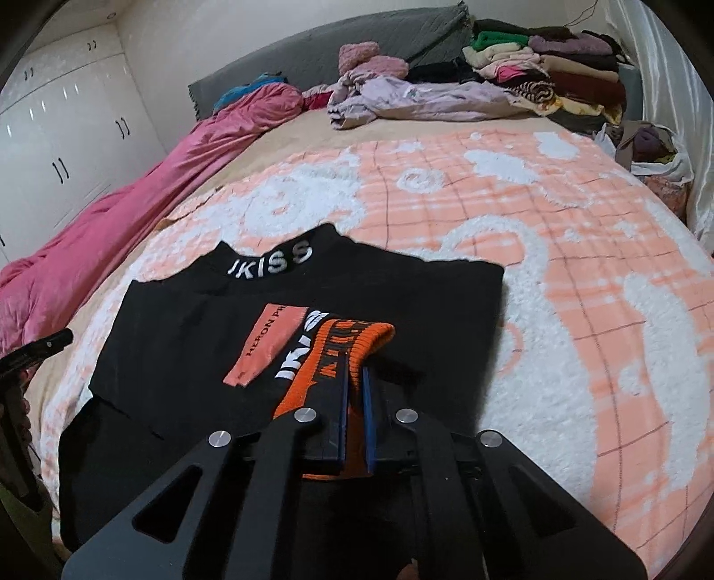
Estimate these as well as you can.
Give me the depth of the point at (290, 449). (Unit: centimetres)
6.0 centimetres
How far does the camera sit from the point at (537, 417), in centimetres?
10.8 centimetres
The point at (539, 289) is how far from the camera, in centimetres?
16.5 centimetres
Hey, which is nearer the camera, the point at (181, 349) or the point at (155, 177)?
the point at (181, 349)
How far does the point at (297, 105) lie from the point of view of this shot, in centimetres?
128.0 centimetres
Is the point at (341, 184) out past 29 centimetres from the camera? Answer yes or no.
yes
